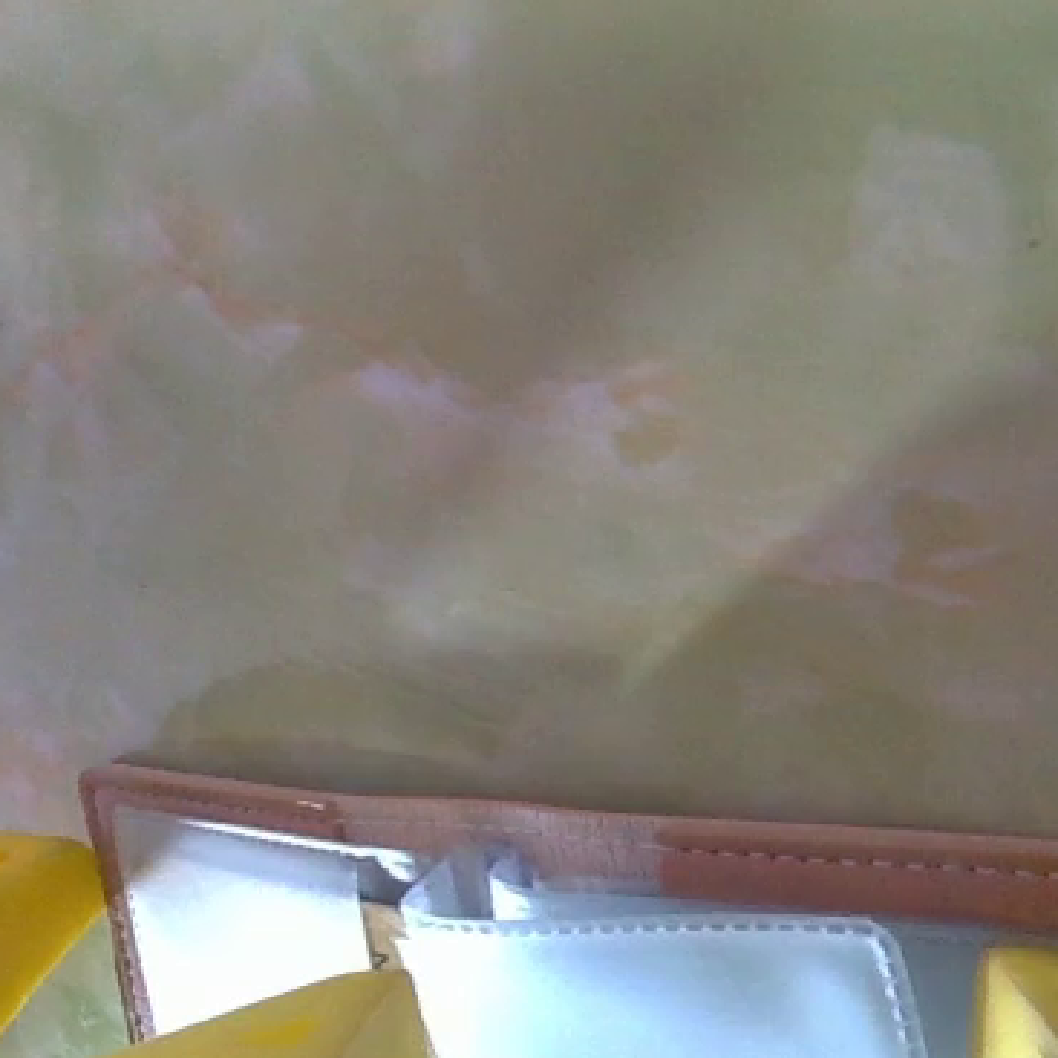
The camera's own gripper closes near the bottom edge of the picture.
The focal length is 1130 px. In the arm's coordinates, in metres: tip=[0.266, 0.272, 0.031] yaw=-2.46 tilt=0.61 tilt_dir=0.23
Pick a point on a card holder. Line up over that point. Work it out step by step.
Card holder: at (1042, 898)
Going straight down, the gripper lands at: (770, 943)
Error right in the picture ~ 0.023 m
Error up in the picture ~ 0.007 m
Picture right, in the arm's axes = (cos(yaw), sin(yaw)) = (cos(-2.46), sin(-2.46)) = (-0.777, -0.630)
Picture up, in the arm's axes = (-sin(yaw), cos(yaw)) = (0.630, -0.777)
Move = error right * picture right + error up * picture up = 0.023 * (-0.777, -0.630) + 0.007 * (0.630, -0.777) = (-0.013, -0.020) m
Goal = tip + move = (0.266, 0.272) + (-0.013, -0.020) = (0.253, 0.252) m
Length of the move = sqrt((-0.013)**2 + (-0.020)**2) = 0.024 m
Lined up before the move (within 0.02 m)? 0.024 >= 0.02, so no
